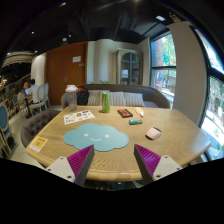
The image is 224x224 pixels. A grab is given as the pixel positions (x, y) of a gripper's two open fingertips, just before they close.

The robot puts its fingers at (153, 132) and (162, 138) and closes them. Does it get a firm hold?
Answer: No

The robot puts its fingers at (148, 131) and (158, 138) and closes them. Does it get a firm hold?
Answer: Yes

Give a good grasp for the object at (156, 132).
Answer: [[145, 132], [157, 139]]

